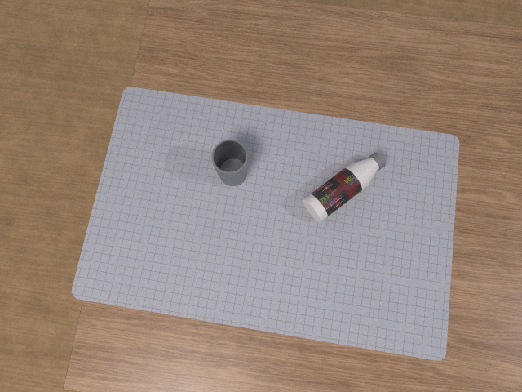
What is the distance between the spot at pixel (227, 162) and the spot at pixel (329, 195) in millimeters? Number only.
192
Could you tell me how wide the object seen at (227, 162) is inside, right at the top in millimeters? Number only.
53
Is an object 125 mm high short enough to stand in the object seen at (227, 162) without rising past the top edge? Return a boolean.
false
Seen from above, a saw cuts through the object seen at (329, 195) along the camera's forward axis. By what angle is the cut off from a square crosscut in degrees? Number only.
37
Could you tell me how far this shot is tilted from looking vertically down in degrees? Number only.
14
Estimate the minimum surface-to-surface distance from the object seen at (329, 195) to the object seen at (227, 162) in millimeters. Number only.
107
